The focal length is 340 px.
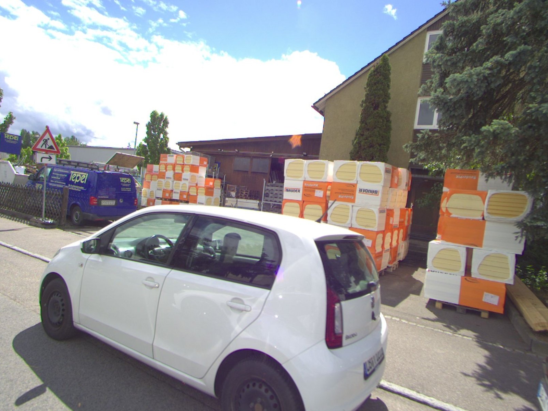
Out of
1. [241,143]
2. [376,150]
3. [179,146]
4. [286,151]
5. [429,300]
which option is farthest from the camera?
[179,146]

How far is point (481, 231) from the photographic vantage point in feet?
18.7

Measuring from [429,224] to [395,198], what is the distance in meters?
6.71

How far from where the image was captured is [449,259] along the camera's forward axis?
5915 mm

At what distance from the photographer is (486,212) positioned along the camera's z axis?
5758 millimetres

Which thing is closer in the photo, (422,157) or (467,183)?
(467,183)

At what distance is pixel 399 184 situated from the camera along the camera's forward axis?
8356 millimetres

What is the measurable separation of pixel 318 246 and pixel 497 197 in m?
4.83

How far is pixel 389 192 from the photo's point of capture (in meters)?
7.76

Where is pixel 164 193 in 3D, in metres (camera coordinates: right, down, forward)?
(-6.27, -0.64, 19.31)

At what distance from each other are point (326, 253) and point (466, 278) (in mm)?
5081

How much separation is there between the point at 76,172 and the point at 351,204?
9.66 meters

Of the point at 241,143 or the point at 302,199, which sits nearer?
the point at 302,199

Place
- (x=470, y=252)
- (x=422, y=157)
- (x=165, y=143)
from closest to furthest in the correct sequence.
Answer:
(x=470, y=252), (x=422, y=157), (x=165, y=143)

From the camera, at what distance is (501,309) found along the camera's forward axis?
5509mm

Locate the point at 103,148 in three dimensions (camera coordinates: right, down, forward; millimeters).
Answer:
(-35572, -11427, 70752)

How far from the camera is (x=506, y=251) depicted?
5.52m

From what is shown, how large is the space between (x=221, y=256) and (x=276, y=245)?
194 centimetres

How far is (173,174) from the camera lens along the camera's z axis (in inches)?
751

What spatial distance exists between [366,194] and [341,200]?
60 cm

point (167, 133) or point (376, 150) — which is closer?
point (376, 150)

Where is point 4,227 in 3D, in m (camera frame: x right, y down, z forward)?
(-7.69, 0.61, 9.62)

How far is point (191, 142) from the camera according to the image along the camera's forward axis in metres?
27.0
